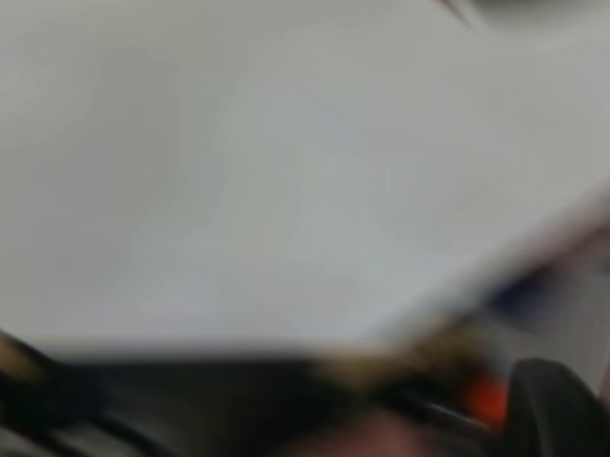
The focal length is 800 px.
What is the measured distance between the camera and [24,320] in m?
0.419

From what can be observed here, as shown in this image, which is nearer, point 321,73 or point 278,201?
point 321,73

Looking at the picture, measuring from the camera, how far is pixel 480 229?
1.928 feet

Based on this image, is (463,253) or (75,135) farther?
(463,253)

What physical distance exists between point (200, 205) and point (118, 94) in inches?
3.95

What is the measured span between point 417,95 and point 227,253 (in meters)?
0.139

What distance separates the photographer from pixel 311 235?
0.483 m

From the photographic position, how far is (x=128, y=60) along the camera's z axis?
307 millimetres

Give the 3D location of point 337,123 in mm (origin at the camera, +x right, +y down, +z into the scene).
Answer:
(16, -53, 402)

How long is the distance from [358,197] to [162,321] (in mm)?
141

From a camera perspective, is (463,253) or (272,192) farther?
(463,253)

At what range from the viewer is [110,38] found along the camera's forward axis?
0.294 meters

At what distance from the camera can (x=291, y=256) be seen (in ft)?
1.621

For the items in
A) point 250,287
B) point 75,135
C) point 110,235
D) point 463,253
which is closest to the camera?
point 75,135

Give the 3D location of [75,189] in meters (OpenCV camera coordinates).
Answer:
(-0.102, -0.017, 0.354)

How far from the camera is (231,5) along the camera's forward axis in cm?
30.8

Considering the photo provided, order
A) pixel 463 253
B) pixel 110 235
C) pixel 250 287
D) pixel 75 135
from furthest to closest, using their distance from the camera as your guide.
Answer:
1. pixel 463 253
2. pixel 250 287
3. pixel 110 235
4. pixel 75 135

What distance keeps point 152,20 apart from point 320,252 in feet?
0.785

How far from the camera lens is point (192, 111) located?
347 mm

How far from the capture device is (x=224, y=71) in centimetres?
33.5

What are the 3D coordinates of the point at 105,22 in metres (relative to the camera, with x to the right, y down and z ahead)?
(-0.071, -0.074, 0.287)

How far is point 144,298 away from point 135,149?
12.9 centimetres

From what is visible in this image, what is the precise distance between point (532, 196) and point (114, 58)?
1.180 feet
